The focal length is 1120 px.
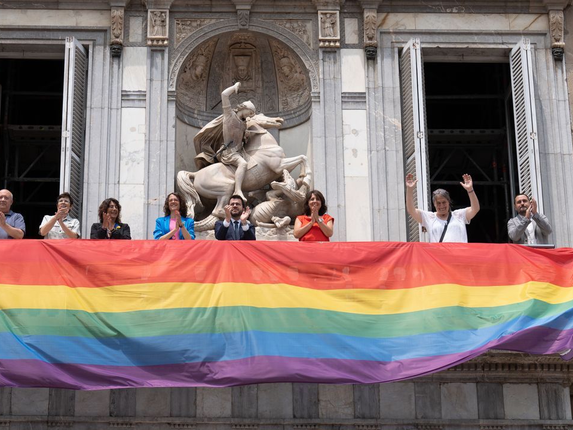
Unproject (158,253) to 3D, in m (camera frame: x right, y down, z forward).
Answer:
(-1.79, 0.54, 15.47)

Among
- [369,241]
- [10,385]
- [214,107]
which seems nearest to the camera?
[10,385]

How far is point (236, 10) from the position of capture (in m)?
19.8

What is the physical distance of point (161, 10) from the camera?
64.2ft

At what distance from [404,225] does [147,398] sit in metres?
5.27

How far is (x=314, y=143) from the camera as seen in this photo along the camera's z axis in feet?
62.4

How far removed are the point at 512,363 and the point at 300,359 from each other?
3346 millimetres

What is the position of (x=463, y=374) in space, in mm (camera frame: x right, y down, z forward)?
(2543, 2288, 16091)

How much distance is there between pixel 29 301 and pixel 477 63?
14.3 metres

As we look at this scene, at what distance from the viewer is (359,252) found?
15619 mm

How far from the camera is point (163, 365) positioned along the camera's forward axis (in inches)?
576

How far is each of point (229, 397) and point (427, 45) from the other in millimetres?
7480

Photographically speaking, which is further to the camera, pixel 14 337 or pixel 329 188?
pixel 329 188

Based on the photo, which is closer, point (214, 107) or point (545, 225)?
point (545, 225)

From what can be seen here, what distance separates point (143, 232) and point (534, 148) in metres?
6.63

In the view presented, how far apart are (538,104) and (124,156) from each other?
7151 millimetres

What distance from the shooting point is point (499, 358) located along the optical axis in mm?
15942

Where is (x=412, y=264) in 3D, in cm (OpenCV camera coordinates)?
(175, 69, 1560)

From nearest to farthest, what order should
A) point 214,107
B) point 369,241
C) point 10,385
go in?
point 10,385 → point 369,241 → point 214,107

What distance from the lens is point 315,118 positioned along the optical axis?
19.2 meters

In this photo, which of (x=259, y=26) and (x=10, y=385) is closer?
(x=10, y=385)

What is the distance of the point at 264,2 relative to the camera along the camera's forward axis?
784 inches

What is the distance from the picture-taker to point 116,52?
19.2 meters
